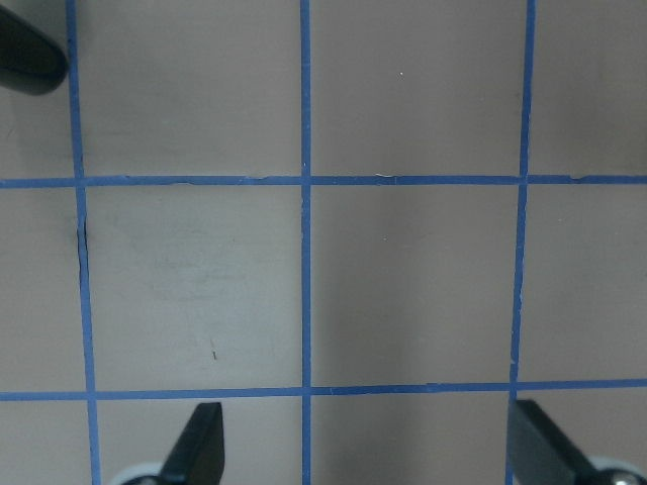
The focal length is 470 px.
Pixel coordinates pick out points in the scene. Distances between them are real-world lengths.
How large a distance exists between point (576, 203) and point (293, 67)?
0.347m

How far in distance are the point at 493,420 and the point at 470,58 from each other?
1.353 ft

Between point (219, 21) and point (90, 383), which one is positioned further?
point (90, 383)

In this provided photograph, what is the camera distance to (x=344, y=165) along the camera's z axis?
1.668 feet

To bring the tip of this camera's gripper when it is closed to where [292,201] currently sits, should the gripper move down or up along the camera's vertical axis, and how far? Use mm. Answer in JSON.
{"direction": "up", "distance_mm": 102}

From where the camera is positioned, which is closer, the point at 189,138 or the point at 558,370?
the point at 189,138

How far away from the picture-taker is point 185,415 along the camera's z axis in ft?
1.739

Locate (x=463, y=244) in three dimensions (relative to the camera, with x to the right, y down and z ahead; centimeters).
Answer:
(15.2, 0.3, 52.3)

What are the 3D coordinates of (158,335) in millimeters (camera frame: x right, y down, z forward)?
(-189, 105, 519)

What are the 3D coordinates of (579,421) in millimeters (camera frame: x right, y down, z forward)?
(298, 214, 552)

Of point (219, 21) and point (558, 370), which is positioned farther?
point (558, 370)

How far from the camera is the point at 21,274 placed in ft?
1.657

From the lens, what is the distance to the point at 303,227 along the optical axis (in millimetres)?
514

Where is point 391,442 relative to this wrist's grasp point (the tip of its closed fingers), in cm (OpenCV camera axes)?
(6.2, 17.5, 38.4)

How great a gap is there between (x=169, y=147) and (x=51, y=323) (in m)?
0.235

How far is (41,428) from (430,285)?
0.466 m

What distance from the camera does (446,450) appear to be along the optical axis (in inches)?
21.60

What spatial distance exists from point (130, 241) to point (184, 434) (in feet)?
1.393

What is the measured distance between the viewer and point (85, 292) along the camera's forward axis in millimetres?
510

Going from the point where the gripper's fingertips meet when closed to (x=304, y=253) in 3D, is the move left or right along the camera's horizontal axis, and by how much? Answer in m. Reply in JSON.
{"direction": "left", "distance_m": 0.038}

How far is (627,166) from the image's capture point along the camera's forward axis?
0.523m

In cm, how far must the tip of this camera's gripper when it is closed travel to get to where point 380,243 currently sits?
36.6

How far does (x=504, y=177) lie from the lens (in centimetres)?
51.8

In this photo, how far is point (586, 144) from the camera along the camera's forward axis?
0.518 meters

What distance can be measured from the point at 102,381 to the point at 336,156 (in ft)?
1.184
